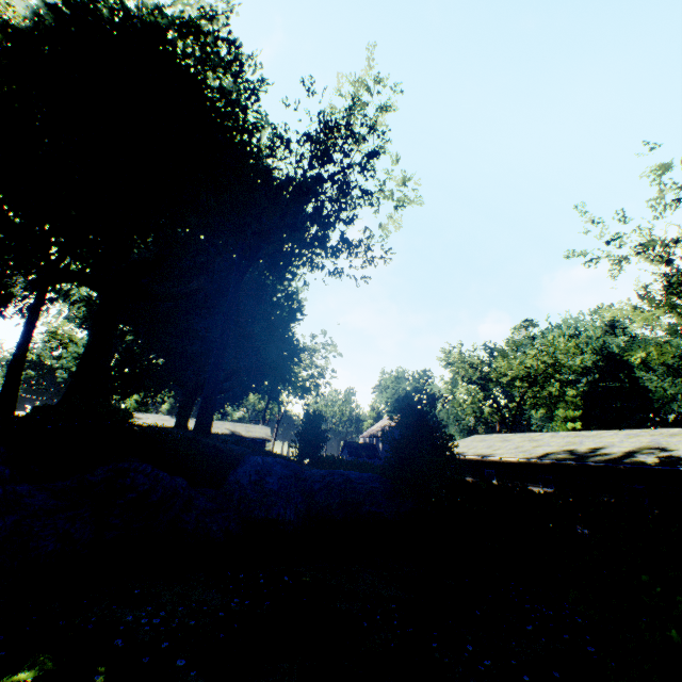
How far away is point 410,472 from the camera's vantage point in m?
12.4

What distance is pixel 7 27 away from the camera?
2106 centimetres

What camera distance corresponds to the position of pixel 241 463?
1375 centimetres

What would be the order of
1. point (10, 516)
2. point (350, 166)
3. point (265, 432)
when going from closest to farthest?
point (10, 516) < point (350, 166) < point (265, 432)

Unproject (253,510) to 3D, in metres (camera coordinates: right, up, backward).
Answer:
(-2.99, -5.78, -11.59)

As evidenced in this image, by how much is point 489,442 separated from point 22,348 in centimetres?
3343

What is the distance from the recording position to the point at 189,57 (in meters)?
19.8

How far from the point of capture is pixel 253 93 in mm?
21219

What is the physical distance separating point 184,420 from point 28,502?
111 feet

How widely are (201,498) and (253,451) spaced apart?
10.6 ft

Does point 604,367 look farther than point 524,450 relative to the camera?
Yes

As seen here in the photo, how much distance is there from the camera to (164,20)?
1720 cm

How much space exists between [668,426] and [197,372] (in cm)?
9342

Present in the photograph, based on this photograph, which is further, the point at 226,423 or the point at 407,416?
the point at 226,423

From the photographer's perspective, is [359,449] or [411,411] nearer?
[411,411]

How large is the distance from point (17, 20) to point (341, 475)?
25888 millimetres

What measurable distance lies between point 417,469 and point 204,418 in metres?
9.36

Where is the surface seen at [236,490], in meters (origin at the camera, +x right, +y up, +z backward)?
(-3.73, -5.33, -12.13)

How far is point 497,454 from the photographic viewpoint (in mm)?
23984

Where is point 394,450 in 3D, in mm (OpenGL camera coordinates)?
(2018, -4096, -12789)

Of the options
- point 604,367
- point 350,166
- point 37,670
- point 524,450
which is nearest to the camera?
point 37,670

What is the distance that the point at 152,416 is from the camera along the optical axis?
160 feet

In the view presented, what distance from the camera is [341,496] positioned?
12.6 m
